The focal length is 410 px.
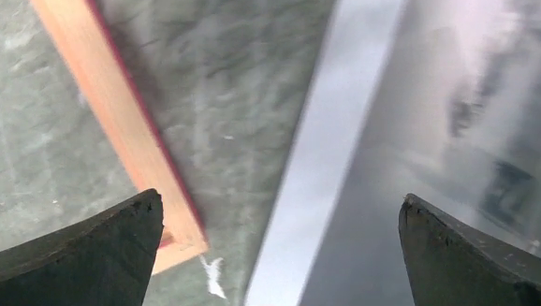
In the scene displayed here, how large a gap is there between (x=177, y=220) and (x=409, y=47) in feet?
0.515

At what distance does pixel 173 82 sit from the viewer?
0.201m

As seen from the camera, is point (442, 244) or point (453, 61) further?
point (453, 61)

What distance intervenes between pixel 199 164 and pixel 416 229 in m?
0.129

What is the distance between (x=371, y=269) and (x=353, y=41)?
15.6 cm

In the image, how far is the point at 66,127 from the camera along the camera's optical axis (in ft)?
0.641

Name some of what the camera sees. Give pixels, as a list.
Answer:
- white band (323, 140)

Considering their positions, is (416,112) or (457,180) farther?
(457,180)

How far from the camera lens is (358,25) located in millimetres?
210

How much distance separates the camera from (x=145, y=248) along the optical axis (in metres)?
0.135

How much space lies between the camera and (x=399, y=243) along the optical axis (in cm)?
27.5

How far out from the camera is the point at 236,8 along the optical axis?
0.195 metres

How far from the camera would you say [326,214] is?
0.820 feet

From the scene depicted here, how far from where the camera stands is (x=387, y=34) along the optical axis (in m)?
0.216

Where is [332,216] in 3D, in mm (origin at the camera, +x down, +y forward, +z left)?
(40, 252, -39)

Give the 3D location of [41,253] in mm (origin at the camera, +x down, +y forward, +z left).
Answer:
(22, 90, 49)

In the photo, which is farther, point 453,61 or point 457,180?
point 457,180

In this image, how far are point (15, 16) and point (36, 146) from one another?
5.8cm
